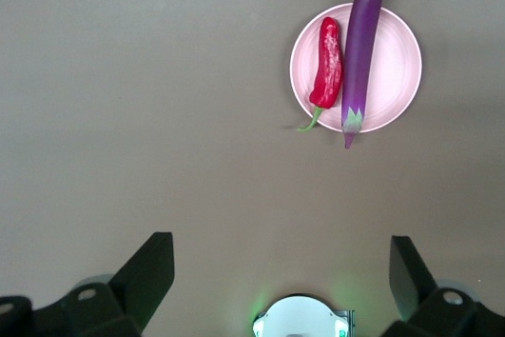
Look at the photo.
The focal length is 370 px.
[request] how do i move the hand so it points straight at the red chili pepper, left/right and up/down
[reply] right: 4.4 centimetres, up: 8.7 centimetres
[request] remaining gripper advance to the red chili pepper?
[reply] 39.3 centimetres
